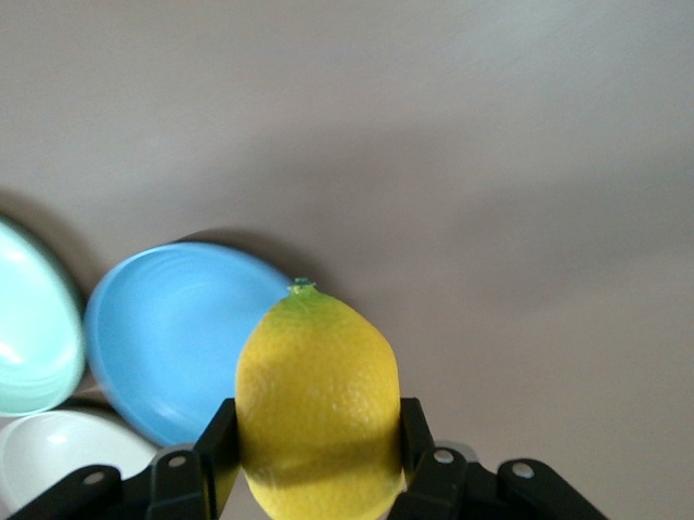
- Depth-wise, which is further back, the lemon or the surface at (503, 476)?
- the lemon
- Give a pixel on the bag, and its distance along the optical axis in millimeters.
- The camera can't see the bag from here.
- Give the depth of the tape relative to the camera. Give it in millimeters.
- I can't see the tape here.
